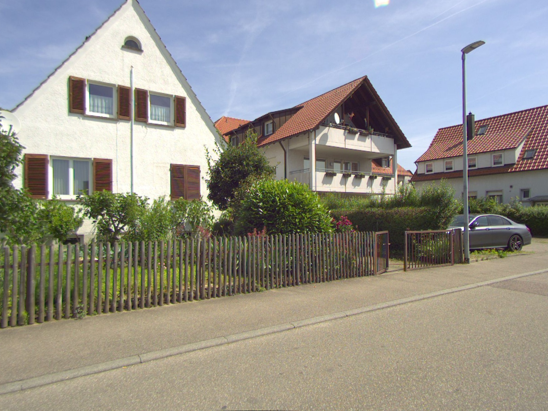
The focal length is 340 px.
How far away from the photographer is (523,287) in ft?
23.2

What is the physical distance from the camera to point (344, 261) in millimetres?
7678

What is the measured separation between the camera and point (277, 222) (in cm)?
760

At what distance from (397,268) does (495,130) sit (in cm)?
2556

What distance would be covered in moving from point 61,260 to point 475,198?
26306 millimetres

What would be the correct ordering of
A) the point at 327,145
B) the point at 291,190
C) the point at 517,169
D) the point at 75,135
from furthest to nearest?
1. the point at 517,169
2. the point at 327,145
3. the point at 75,135
4. the point at 291,190

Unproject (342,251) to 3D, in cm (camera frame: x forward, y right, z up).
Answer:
(773, 154, -102)

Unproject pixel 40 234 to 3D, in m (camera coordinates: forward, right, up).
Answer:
(10.73, -7.65, -0.92)

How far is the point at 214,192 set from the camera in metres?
11.9

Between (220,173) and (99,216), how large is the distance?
15.6 feet

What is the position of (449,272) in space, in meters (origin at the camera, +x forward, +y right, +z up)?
(8.45, 4.30, -1.57)

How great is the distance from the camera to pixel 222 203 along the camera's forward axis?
12.3m

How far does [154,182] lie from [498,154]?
2510 centimetres

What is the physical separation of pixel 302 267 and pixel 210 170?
604cm

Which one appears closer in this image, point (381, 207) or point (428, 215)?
point (428, 215)

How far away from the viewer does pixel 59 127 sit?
36.6 ft

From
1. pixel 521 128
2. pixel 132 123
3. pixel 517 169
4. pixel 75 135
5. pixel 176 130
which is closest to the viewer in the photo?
pixel 75 135

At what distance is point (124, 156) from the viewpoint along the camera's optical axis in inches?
486

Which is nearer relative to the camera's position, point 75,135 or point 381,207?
point 75,135

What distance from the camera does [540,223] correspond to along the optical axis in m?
21.6

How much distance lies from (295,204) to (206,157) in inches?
297

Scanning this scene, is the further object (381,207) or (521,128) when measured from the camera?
(521,128)

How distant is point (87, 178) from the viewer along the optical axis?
38.6 feet
